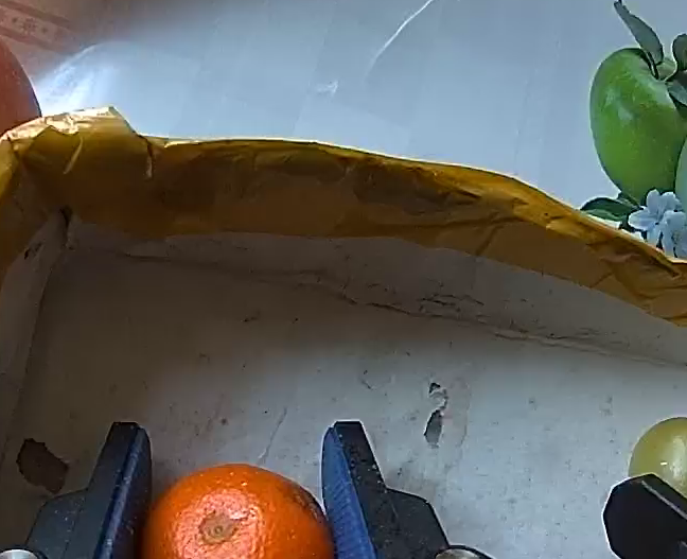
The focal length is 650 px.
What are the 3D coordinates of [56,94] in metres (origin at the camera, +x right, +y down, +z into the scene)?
(-0.074, -0.049, 0.156)

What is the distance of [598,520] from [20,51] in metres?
0.19

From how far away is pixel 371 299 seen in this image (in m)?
0.14

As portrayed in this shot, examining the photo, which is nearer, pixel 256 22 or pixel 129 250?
pixel 129 250

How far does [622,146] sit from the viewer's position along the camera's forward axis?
180 millimetres

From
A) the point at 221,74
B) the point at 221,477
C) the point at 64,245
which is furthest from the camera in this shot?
the point at 221,74

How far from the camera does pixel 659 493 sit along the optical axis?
4.32 inches

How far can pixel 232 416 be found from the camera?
0.435 ft

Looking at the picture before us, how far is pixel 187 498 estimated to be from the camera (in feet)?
0.33

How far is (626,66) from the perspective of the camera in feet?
0.60

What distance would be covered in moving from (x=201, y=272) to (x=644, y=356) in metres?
0.12

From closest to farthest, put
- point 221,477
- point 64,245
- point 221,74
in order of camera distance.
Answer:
point 221,477 < point 64,245 < point 221,74

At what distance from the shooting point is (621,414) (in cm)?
15.4

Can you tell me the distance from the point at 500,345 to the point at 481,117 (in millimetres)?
63

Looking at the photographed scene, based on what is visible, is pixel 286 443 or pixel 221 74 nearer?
pixel 286 443

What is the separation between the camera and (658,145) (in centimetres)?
18.2

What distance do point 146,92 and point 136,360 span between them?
0.07 m

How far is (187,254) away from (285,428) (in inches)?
1.66

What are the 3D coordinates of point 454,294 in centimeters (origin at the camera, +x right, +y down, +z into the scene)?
(2.5, 0.3, 14.3)

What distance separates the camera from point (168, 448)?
12.7 centimetres

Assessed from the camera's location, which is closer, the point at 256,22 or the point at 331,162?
the point at 331,162

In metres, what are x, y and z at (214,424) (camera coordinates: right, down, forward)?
(-0.026, 0.030, 0.131)

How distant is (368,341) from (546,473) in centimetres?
5.4
